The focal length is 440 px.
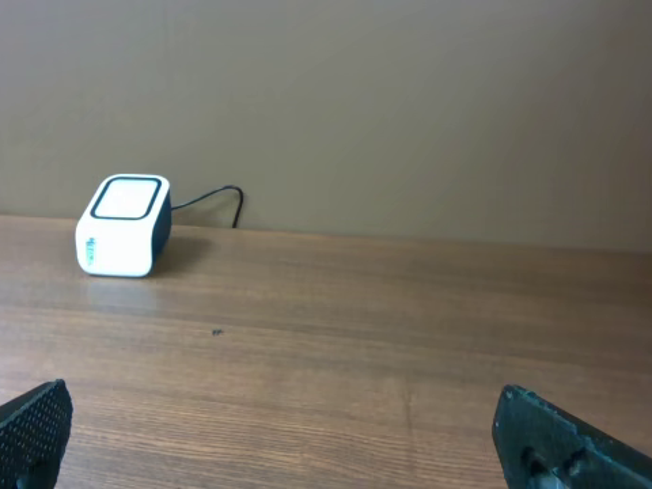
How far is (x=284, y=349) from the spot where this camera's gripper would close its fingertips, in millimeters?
312

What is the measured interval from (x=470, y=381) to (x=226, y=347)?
0.213 m

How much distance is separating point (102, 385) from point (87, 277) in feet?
0.615

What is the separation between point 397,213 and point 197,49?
0.338 m

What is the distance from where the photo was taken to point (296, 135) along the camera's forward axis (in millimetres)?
577

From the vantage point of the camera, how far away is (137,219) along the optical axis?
0.487 meters

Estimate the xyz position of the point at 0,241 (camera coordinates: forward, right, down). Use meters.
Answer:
(0.552, -0.440, -0.005)

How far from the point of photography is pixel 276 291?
488 mm

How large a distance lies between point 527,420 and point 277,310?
14.98 inches

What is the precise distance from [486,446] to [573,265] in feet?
1.171

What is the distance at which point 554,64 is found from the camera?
0.538 m

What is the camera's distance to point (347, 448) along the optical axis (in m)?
0.308

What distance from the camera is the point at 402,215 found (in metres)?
0.626

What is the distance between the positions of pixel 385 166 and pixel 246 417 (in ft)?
1.251

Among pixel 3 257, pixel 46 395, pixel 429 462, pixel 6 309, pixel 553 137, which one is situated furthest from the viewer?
pixel 553 137

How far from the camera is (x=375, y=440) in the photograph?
0.317 meters

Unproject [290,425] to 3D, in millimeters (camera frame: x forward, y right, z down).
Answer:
(321, -27, 133)

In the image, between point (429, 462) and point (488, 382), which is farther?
point (488, 382)

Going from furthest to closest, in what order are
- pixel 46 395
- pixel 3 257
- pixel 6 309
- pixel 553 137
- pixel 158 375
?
pixel 553 137 > pixel 3 257 > pixel 6 309 > pixel 158 375 > pixel 46 395

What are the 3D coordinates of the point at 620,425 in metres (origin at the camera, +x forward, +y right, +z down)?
(0.351, 0.219, 0.136)

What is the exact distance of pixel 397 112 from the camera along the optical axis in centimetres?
56.3

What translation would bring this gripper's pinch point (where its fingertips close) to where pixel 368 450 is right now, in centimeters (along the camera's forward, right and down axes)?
(21.4, 3.9, 10.8)

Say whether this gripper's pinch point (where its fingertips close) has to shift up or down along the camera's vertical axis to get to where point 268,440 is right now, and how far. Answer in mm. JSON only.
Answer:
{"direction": "down", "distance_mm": 104}

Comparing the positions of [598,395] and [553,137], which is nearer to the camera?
[598,395]

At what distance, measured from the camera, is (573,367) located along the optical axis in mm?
410

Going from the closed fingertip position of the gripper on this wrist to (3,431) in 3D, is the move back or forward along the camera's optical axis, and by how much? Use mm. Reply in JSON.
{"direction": "back", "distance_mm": 27}

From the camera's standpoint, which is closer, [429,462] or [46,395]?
[46,395]
